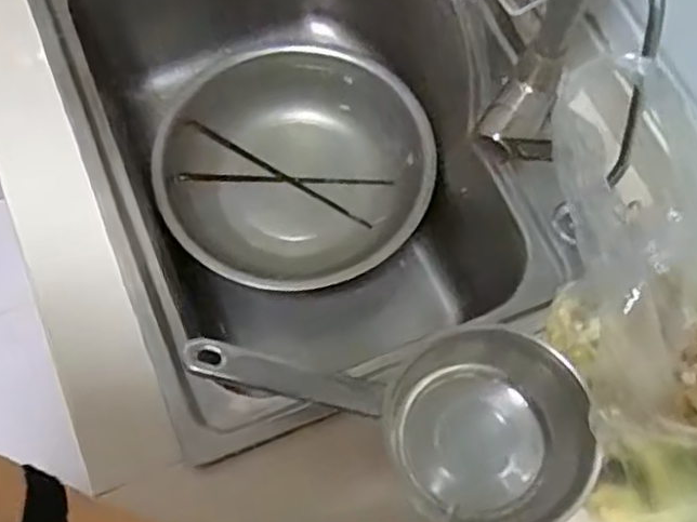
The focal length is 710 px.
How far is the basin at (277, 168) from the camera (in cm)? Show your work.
Opposite edges: (150, 167), (438, 167)
Actual size ≈ 34.0 cm
Size in pixels = 438 - 150 = 288 px
Distance = focal length * actual size / size in pixels = 710 * 34.0 / 288 = 83.8 cm
